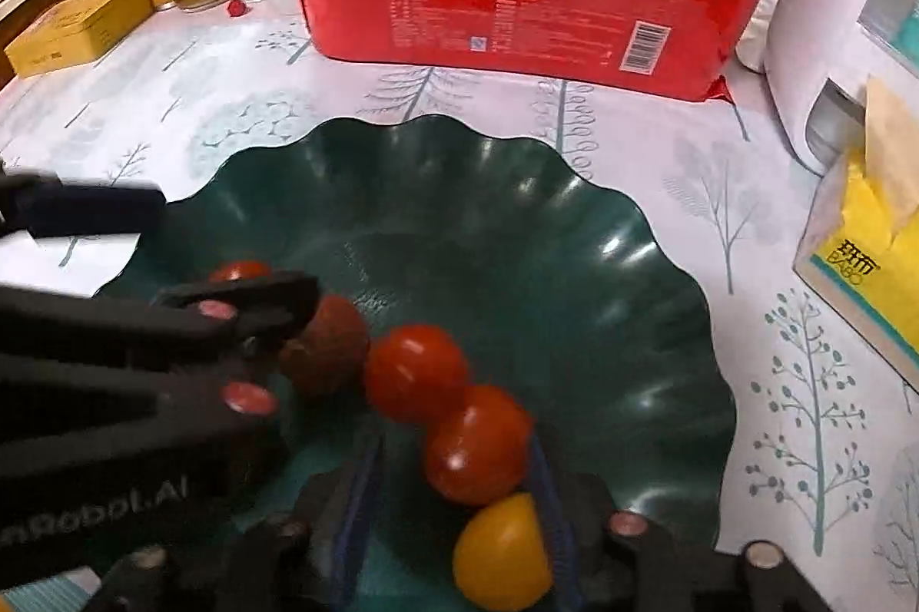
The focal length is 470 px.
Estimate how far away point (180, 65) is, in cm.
27.9
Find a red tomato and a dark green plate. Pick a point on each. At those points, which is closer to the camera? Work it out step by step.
Red tomato: at (415, 375), depth ≈ 11.1 cm
Dark green plate: at (428, 219), depth ≈ 19.3 cm
Compare the depths: 11.1 < 19.3
Closer: red tomato
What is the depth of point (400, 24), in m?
0.24
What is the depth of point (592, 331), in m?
0.17
